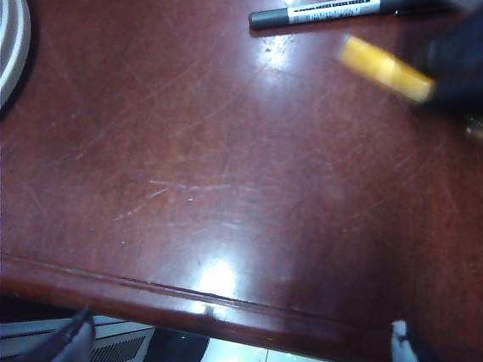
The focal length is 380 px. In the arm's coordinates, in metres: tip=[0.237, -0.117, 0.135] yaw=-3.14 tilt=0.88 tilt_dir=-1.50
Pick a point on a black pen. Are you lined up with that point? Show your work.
Black pen: at (416, 0)
Going straight down, the gripper lands at: (274, 327)
Gap right in the image ≈ 0.081 m
Gap up in the image ≈ 0.184 m
Image right, in the arm's axes = (cos(yaw), sin(yaw)) = (cos(-3.14), sin(-3.14)) = (-1.000, -0.002)
Image up, in the arm's axes = (-sin(yaw), cos(yaw)) = (0.002, -1.000)
Move = gap right × image right + gap up × image up = 0.081 × (-1.000, -0.002) + 0.184 × (0.002, -1.000) = (-0.081, -0.184) m
Target = tip + move = (0.237, -0.117) + (-0.081, -0.184) = (0.156, -0.301) m
Length of the move = √((-0.081)² + (-0.184)²) = 0.201 m
Lined up (within 0.02 m)? 0.201 ≥ 0.02, so no
